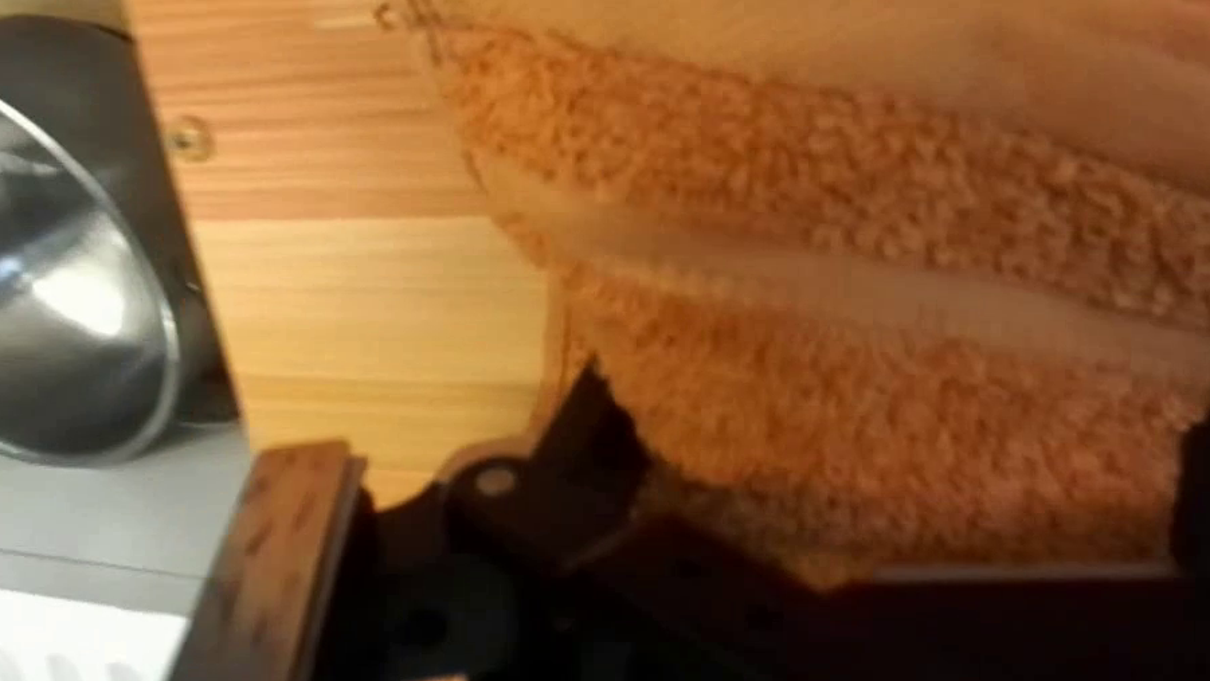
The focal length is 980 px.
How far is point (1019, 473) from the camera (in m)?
0.12
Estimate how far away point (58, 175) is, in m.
0.29
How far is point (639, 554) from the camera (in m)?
0.09
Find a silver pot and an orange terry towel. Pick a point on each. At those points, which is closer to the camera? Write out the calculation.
Silver pot: pixel (49, 329), depth ≈ 29.6 cm
Orange terry towel: pixel (943, 222), depth ≈ 12.1 cm
Compare the depths: 12.1 < 29.6
Answer: orange terry towel
